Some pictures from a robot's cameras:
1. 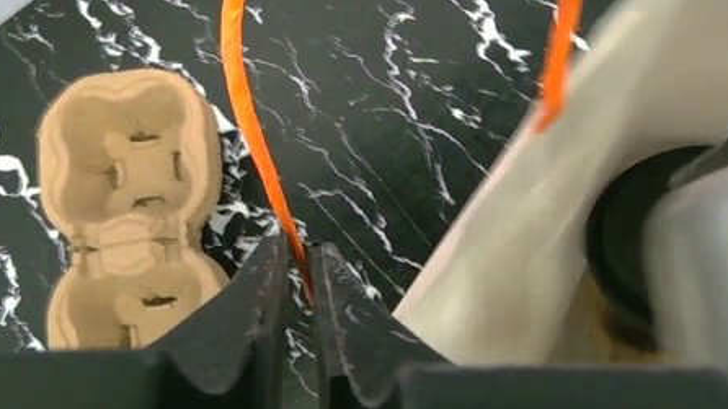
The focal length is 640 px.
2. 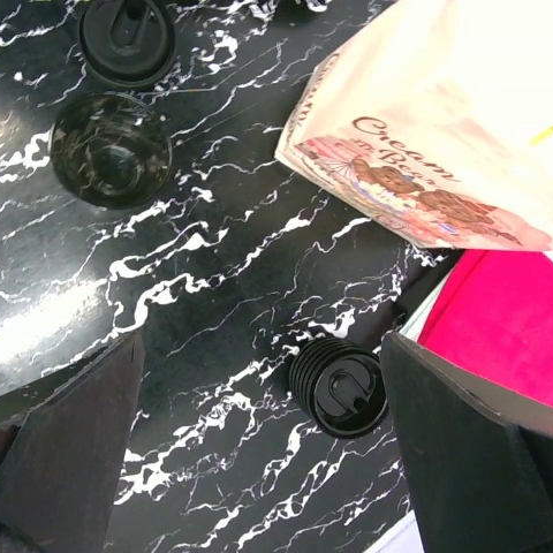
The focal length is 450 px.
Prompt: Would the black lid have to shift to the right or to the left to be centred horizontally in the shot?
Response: Right

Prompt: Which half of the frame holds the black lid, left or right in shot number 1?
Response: Right

